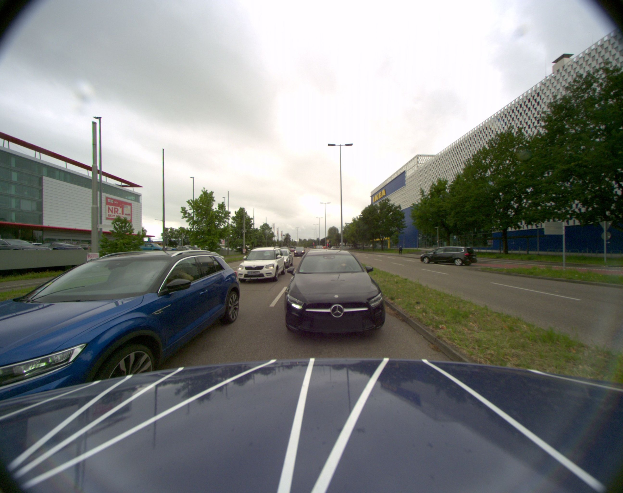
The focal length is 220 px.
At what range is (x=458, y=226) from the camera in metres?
32.7

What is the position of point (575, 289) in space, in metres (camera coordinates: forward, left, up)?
(8.50, -10.22, -1.56)

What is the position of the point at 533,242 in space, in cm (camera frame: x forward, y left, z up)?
(3788, -3822, 112)

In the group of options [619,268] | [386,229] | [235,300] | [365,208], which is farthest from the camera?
[365,208]

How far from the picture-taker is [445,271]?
14891 mm

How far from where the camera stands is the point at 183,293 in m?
3.20

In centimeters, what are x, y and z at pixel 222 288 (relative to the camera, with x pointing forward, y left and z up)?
(425, 175, -76)

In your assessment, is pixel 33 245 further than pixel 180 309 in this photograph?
Yes

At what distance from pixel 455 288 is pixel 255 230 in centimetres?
4567

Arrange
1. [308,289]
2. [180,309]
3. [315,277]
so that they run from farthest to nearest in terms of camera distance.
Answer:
[315,277] → [308,289] → [180,309]

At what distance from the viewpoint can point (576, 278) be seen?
1025 centimetres

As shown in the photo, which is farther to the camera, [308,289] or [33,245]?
[33,245]

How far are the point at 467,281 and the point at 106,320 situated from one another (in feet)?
40.2

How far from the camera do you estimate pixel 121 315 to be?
2.29 meters

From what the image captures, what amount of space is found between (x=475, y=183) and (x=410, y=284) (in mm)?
28852

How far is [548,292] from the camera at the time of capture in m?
7.86

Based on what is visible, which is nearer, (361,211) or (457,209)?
(457,209)

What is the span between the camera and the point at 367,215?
61.7 m

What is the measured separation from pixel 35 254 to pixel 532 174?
144ft

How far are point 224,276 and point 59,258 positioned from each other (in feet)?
72.1

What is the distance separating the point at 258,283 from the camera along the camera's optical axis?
1032cm

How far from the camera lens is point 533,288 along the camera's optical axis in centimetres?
857

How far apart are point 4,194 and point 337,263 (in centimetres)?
8871
